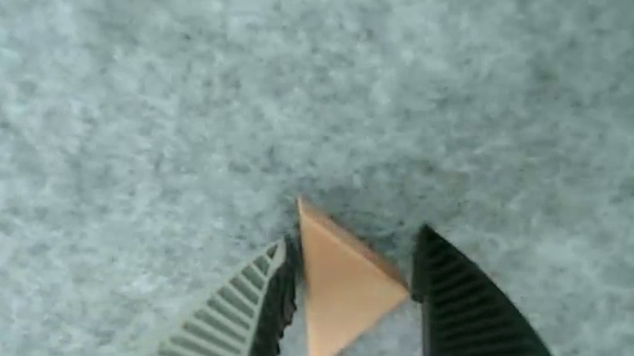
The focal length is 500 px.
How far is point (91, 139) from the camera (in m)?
0.119
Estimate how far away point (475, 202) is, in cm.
12.2
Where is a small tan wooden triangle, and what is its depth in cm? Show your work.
Pixel: (341, 290)
Edges: (306, 284), (401, 278)
Size in pixels = √((401 - 306)² + (284 - 278)²) = 95 px
True size ≈ 2.3 cm
Depth = focal length · true size / size in pixels = 500 · 2.3 / 95 = 12.1 cm
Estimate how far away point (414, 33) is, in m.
0.104
